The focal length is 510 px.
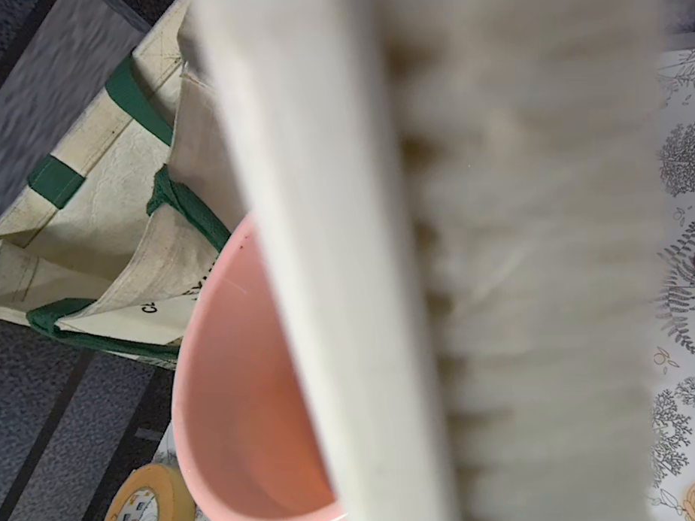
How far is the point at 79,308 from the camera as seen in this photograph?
0.47m

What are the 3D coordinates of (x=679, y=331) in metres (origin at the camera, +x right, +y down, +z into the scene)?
(0.227, 0.045, 0.306)

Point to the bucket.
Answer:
[237, 422]

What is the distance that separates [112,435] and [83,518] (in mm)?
94

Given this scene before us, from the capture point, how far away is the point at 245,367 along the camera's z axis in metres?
0.35

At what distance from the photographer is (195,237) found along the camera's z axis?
423 millimetres

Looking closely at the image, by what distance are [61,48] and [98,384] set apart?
0.34 m

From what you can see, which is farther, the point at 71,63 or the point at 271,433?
the point at 71,63

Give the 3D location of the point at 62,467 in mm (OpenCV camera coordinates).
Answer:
(-317, 226, 645)

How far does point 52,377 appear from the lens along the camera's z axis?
2.068ft

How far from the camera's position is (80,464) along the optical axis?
25.84 inches

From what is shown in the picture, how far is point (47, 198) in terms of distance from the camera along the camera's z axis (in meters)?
0.56

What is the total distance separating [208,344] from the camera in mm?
343

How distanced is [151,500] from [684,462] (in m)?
0.53

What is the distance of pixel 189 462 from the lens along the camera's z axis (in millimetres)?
288

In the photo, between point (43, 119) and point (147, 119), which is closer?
point (147, 119)

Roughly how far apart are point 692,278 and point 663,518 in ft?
0.50
